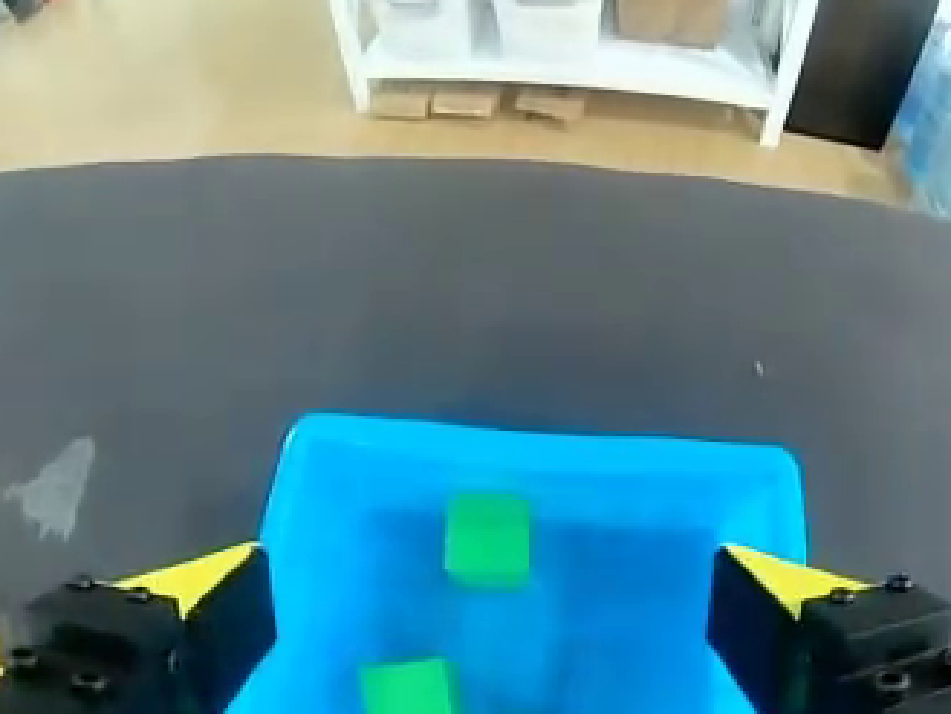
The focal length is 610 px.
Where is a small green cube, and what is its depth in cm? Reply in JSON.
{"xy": [489, 527], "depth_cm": 21.1}
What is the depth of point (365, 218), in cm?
34.6
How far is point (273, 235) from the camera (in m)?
0.34
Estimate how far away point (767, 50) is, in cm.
138.0
